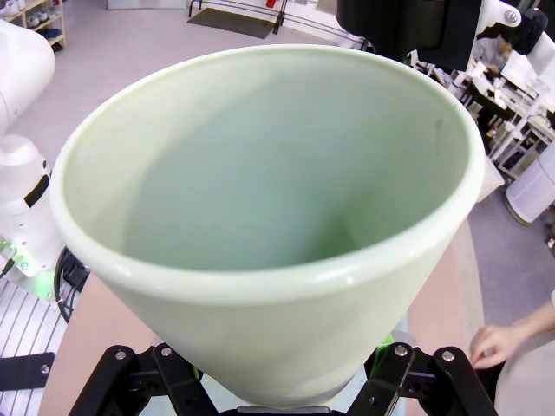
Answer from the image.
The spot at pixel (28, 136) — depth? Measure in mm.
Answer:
1481 millimeters.
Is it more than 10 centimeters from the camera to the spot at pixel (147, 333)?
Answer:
Yep.
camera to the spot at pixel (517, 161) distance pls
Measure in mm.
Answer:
2500 millimeters.
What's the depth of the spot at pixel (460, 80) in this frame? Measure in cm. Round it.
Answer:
198 centimeters.
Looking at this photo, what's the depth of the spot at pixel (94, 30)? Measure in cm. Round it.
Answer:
238 centimeters.
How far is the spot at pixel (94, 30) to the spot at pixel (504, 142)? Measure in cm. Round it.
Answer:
403 centimeters.
